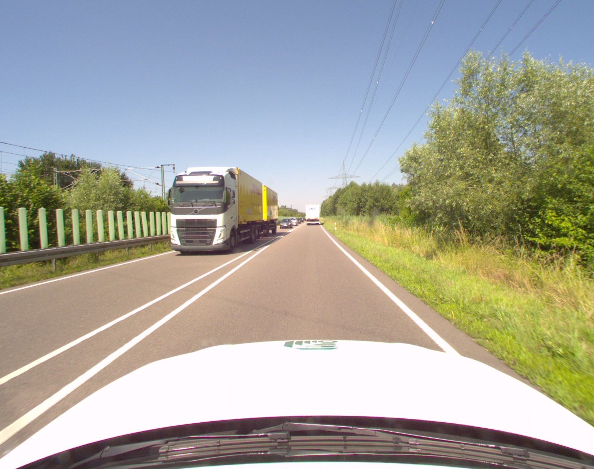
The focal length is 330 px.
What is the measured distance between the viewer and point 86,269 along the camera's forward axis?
1093 centimetres

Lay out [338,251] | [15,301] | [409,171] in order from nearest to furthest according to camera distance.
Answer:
[15,301], [338,251], [409,171]

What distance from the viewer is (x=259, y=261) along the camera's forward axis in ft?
38.7

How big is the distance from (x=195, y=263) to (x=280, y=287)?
215 inches

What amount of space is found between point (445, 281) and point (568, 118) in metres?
5.73

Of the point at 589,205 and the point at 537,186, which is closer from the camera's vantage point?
the point at 589,205

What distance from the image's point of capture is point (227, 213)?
584 inches

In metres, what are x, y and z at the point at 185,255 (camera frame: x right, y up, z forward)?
(-4.83, -0.87, 14.51)

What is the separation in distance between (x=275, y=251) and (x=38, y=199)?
375 inches

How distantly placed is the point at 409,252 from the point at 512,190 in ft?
13.6

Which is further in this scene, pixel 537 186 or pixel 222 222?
pixel 222 222

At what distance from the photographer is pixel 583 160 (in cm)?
782

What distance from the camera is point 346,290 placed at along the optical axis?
6793 mm

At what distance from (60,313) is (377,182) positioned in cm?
4394

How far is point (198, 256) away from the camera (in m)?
14.0

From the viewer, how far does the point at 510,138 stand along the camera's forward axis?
1243 cm

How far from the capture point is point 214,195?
1692cm

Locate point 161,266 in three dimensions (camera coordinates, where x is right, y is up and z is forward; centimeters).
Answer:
(-449, -102, 1116)

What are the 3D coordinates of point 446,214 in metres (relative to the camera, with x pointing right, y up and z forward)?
(4.58, 0.62, 9.97)

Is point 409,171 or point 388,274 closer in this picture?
point 388,274

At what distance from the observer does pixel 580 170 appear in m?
7.72

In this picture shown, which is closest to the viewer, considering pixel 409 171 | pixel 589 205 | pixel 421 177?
pixel 589 205

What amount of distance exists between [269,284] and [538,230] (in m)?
7.17
